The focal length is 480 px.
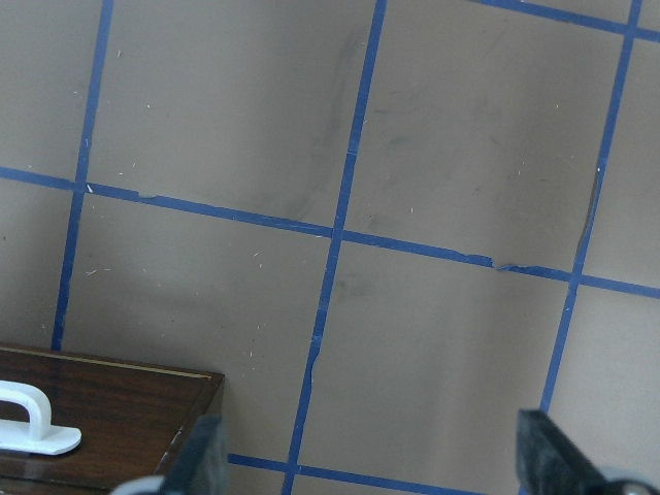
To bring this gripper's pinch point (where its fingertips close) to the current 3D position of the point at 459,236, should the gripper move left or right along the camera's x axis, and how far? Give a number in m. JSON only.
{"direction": "right", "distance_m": 0.108}

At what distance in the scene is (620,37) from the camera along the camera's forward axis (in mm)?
437

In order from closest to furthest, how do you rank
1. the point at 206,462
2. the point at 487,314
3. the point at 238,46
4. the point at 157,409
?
the point at 206,462, the point at 157,409, the point at 238,46, the point at 487,314

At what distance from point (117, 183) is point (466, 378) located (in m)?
0.38

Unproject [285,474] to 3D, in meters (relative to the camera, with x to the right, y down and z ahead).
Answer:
(-0.045, 0.221, 0.468)

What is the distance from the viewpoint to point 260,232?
17.50 inches

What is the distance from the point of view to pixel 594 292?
0.46m

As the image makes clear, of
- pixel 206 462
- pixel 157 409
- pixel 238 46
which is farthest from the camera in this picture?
pixel 238 46

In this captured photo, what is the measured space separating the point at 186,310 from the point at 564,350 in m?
0.37

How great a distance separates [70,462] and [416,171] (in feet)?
1.14

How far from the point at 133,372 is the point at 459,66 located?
0.40 metres

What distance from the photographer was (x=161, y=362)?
0.45 metres

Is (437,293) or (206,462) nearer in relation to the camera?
(206,462)

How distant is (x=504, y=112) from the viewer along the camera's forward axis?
0.44 m

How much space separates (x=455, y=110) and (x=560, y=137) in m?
0.10

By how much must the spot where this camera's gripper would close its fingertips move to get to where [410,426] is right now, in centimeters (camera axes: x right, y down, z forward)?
(6.6, 11.5, 30.7)

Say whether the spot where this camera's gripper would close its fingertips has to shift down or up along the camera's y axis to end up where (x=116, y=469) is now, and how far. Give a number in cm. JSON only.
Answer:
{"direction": "down", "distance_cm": 7.5}

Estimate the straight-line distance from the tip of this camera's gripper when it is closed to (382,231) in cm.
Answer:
29.9

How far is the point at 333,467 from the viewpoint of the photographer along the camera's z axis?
1.538ft

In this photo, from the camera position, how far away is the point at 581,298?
0.46 metres

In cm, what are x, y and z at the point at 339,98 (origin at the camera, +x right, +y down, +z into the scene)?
(0.8, -13.7, 43.5)

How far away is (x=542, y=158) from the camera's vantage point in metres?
0.45

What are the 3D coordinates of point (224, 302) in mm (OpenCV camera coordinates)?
(-100, 50, 450)

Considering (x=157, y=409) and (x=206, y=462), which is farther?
(x=157, y=409)

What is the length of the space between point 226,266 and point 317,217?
9.6 centimetres

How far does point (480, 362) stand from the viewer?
46.3 centimetres

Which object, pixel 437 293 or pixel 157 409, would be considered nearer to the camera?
pixel 157 409
